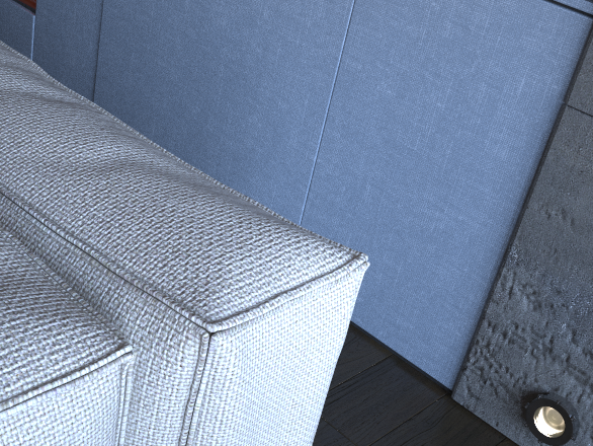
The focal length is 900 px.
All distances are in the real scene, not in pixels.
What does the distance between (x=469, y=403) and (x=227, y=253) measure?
1071mm

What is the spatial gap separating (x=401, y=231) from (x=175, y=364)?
1070mm

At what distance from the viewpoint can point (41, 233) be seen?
3.22 feet

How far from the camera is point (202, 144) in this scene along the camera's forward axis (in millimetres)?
2229

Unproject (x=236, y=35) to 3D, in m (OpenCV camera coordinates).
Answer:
(-0.14, -0.43, 2.06)

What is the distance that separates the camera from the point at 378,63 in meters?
1.82

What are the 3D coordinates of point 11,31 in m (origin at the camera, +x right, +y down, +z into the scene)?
(-0.87, -0.58, 2.69)

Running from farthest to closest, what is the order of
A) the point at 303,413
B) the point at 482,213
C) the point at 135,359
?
the point at 482,213
the point at 303,413
the point at 135,359

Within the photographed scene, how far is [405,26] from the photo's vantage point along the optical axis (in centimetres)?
175

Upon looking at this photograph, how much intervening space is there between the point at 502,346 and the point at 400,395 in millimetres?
241

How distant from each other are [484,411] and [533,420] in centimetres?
13

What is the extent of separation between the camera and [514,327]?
1.74 metres

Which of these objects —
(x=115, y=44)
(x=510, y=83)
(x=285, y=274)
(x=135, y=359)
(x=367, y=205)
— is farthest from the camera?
(x=115, y=44)

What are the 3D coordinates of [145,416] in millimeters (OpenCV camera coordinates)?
(-155, 197, 910)

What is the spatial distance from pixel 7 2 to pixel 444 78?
1.53 meters

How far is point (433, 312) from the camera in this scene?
1878 millimetres

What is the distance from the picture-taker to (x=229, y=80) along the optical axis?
6.93ft

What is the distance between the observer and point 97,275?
0.93 metres

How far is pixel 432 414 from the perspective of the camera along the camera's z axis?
1.84 m

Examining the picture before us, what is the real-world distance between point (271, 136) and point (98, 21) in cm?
67

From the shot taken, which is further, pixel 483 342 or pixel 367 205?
pixel 367 205

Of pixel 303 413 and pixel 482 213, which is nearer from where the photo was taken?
pixel 303 413

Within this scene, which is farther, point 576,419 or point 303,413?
point 576,419
